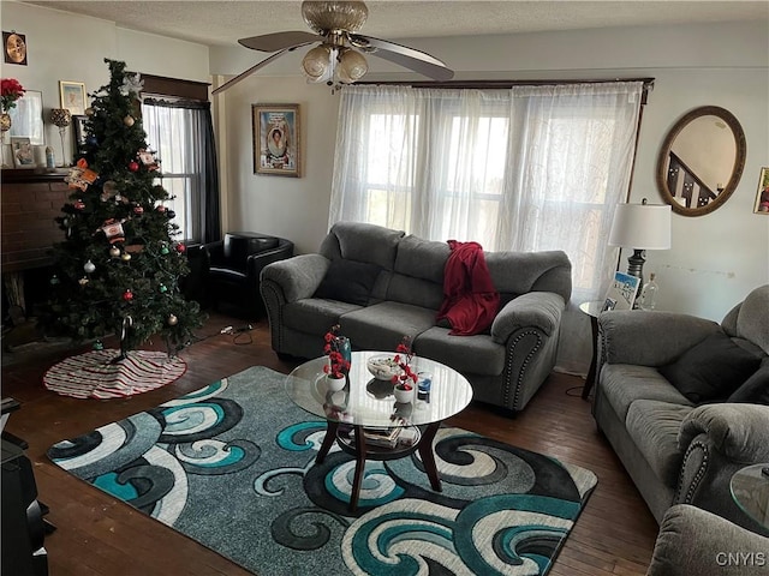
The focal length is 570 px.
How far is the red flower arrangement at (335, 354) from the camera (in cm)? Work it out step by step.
Endpoints: (336, 324), (339, 377)
True size: about 26.6 cm
Size in pixels = sqrt((339 - 336)^2 + (377 - 324)^2) = 53 px
Distance from the camera = focal length * true size / size in pixels = 570 * 26.6 / 53 = 286.1 cm
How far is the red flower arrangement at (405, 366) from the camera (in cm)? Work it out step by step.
Endpoints: (405, 336), (405, 389)
True size: about 26.2 cm
Size in pixels = 389 - 336 = 53 px
Distance from the camera = focal length * true size / size in pixels = 570 * 26.2 / 53 = 281.8 cm
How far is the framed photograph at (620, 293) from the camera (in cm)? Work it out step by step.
Endpoints: (625, 272), (609, 310)
True size: about 28.0 cm
Size in pixels = sqrt((625 - 609)^2 + (310 - 272)^2) = 41 px
Distance from the camera = focal length * true size / size in pixels = 570 * 28.0 / 41 = 389.3 cm
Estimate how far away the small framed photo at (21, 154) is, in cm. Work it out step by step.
Endpoints: (20, 137), (25, 168)
True size: about 22.5 cm
Size in pixels = sqrt((25 - 20)^2 + (168 - 137)^2) = 31 px
Distance from the camera = focal length * true size / size in pixels = 570 * 22.5 / 31 = 413.7 cm
